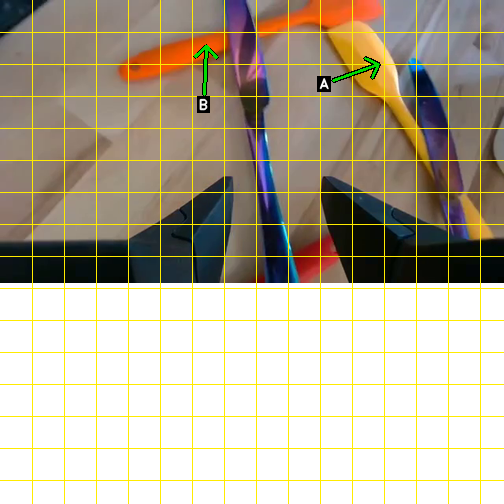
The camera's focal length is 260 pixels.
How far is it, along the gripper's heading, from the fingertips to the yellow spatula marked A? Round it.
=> 4 in
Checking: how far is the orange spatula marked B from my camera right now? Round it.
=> 7 in
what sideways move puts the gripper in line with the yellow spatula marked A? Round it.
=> 3 in to the right
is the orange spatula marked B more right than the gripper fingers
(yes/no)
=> No
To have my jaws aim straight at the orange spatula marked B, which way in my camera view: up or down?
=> Up
